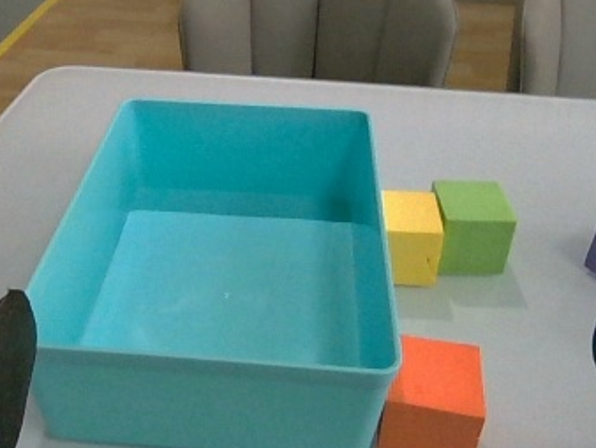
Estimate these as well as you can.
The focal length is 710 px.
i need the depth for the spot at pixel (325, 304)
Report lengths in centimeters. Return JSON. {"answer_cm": 59.0}
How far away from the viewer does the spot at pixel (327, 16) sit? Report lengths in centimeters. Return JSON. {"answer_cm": 116.3}
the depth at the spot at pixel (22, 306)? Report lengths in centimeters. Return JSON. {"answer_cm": 9.5}
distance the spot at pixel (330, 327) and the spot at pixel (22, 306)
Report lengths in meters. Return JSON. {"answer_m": 0.482}
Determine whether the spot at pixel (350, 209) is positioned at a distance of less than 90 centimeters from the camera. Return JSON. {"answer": true}
